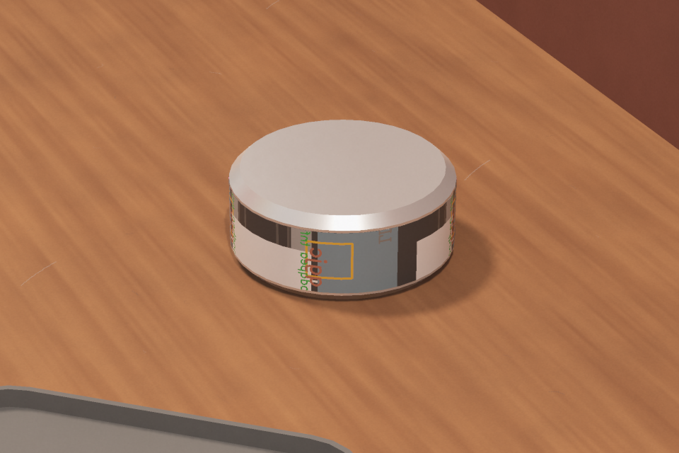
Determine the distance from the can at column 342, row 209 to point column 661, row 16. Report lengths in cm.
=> 18.6 centimeters
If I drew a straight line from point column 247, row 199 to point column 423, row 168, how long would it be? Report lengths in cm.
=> 6.8 centimeters
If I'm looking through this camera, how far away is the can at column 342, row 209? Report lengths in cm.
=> 86.3 centimeters
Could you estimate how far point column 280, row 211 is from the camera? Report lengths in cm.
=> 86.4 centimeters
